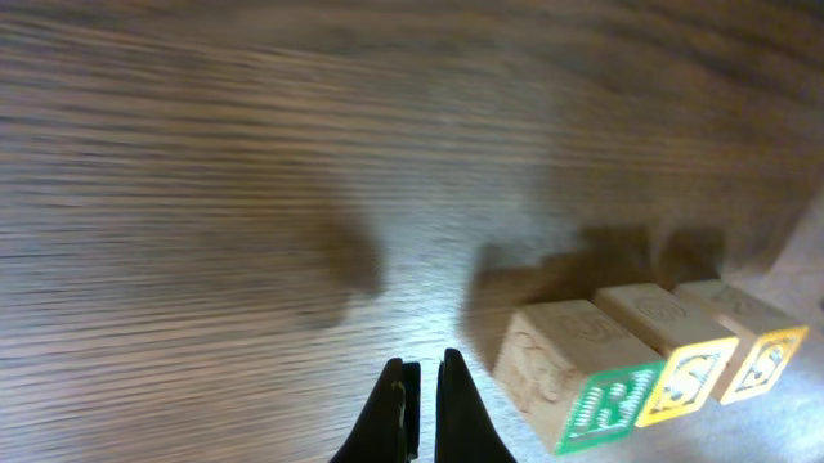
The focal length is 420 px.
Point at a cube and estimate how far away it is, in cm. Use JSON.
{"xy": [576, 372], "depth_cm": 10.3}
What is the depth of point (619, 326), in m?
0.125
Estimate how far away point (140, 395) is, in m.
0.092
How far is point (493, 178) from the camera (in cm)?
10.3
